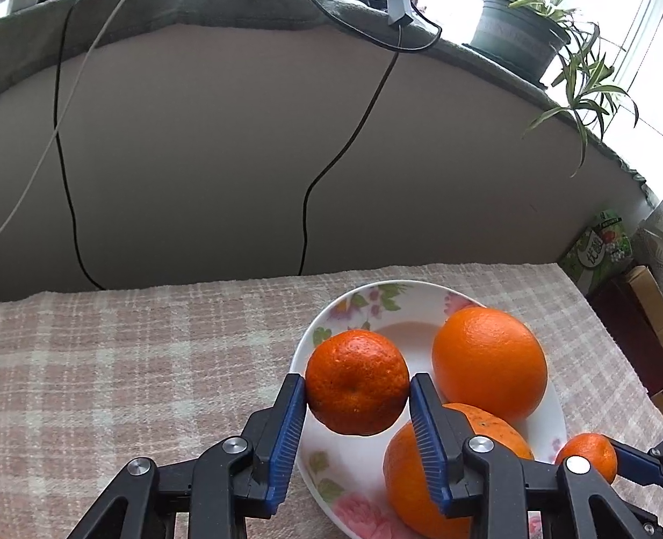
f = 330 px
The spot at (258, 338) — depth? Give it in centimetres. 20 centimetres
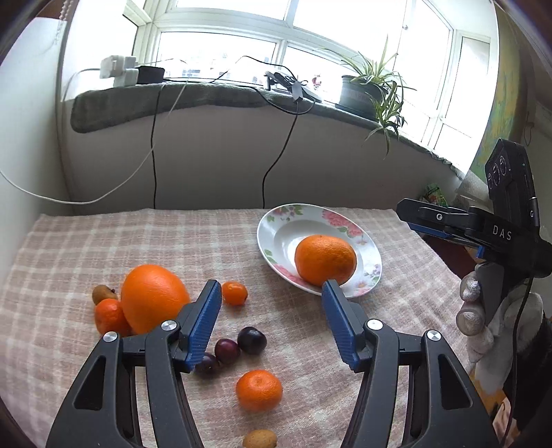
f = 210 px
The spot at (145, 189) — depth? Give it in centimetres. 39 centimetres
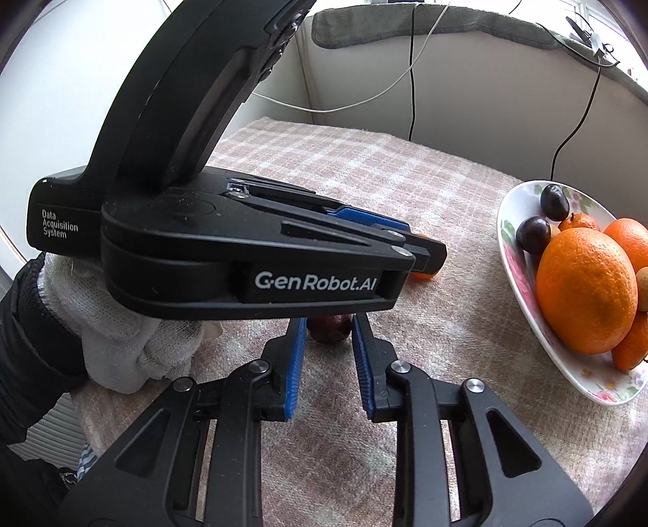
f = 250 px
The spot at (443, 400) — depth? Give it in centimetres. 6 centimetres
